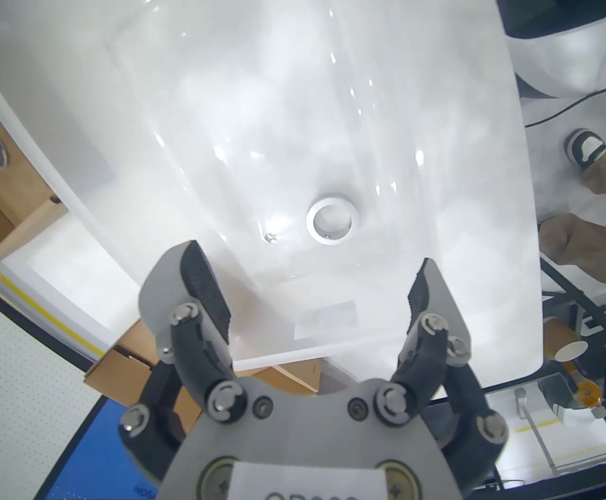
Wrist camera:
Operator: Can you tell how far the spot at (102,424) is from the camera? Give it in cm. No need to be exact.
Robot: about 120 cm
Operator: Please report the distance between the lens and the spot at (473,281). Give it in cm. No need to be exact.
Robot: about 25 cm
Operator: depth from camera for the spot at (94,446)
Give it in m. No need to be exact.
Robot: about 1.12 m
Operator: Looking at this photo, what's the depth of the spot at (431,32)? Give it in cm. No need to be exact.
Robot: about 14 cm
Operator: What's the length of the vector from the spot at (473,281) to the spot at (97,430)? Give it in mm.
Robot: about 1895 mm
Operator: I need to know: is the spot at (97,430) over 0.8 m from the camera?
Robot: yes
